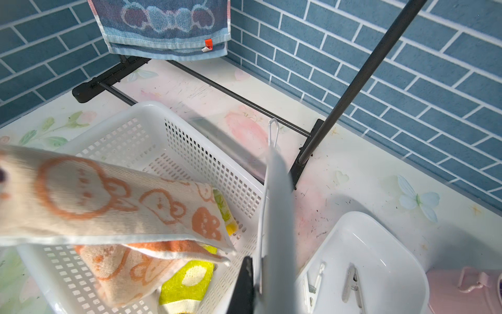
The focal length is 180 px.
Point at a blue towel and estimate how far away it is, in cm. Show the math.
Position in the image: (164, 29)
Endpoints: (101, 30), (229, 30)
Apparent size = 229 − 101 = 128 px
True size ≈ 24.2 cm
Depth = focal length × true size ÷ apparent size = 180 × 24.2 ÷ 128 = 34.0 cm
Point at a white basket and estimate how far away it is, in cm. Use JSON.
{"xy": [145, 140], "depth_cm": 37.8}
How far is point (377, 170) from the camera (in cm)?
46.3
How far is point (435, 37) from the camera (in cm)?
32.6
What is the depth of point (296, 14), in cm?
43.5
